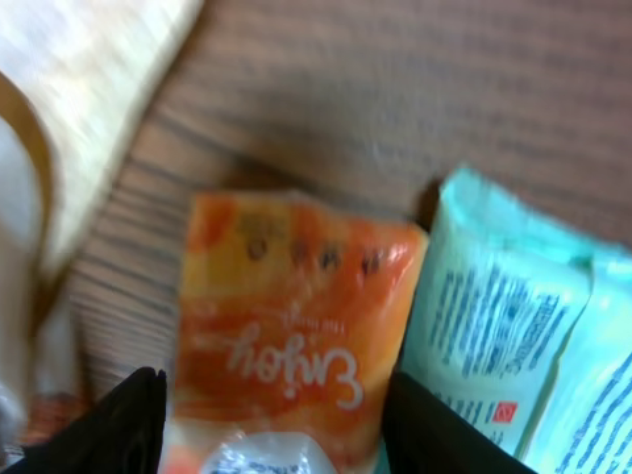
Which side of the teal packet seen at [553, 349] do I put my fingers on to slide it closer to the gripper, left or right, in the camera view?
right

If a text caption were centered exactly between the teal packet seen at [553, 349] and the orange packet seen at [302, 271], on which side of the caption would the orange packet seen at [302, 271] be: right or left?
left

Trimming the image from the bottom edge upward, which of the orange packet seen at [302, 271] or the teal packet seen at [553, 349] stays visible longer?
the orange packet

